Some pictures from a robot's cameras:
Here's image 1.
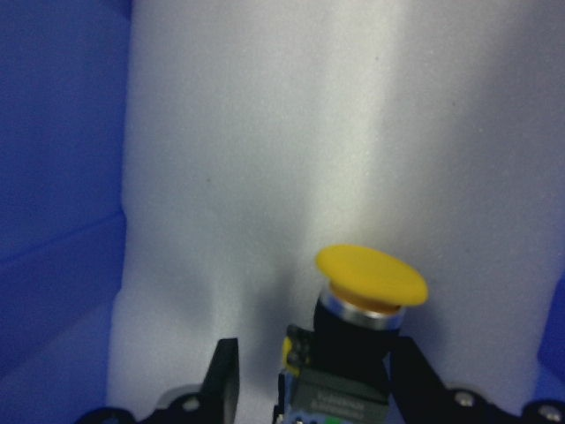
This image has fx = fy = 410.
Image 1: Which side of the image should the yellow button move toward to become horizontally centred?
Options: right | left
left
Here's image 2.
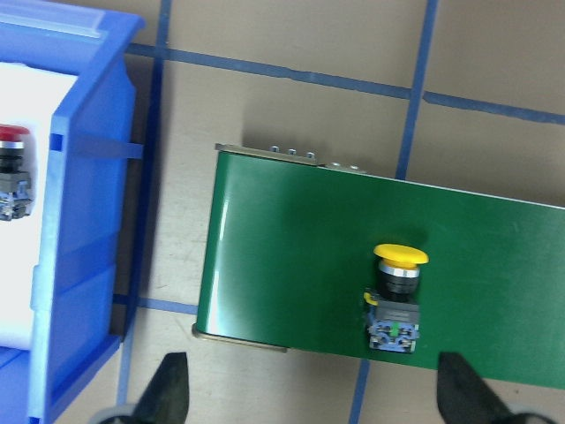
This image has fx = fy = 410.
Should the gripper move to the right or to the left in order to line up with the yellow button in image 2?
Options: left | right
right
